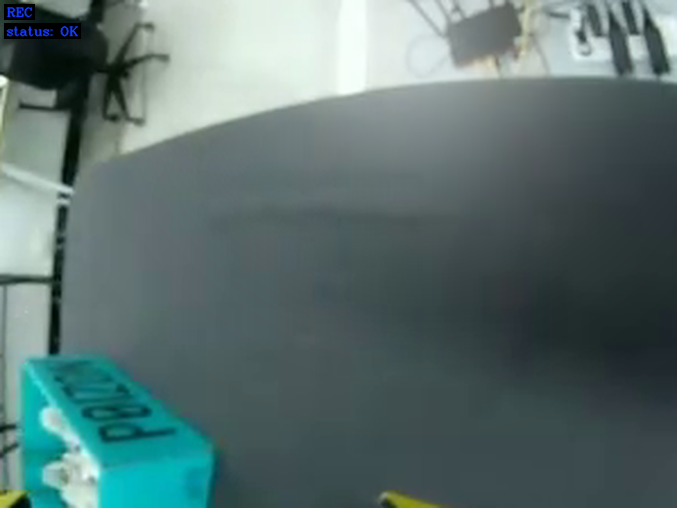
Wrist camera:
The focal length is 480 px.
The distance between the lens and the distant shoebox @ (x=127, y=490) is 45 cm.
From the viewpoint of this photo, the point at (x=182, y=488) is 51 cm away.
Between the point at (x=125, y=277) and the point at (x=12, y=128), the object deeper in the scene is the point at (x=12, y=128).
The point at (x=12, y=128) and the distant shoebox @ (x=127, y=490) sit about 316 cm from each other.
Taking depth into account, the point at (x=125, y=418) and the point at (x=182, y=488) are 13 cm apart.
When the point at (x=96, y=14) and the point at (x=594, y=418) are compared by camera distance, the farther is the point at (x=96, y=14).
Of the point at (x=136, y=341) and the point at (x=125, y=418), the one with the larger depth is the point at (x=136, y=341).
